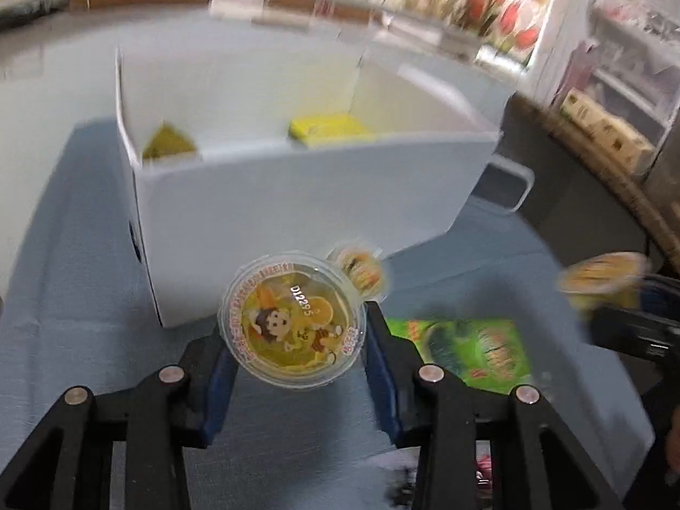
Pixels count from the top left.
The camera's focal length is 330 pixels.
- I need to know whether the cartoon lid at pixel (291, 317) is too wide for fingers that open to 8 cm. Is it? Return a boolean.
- False
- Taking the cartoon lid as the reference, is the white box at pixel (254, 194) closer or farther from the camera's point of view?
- Farther.
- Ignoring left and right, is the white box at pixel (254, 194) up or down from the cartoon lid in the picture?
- Up.
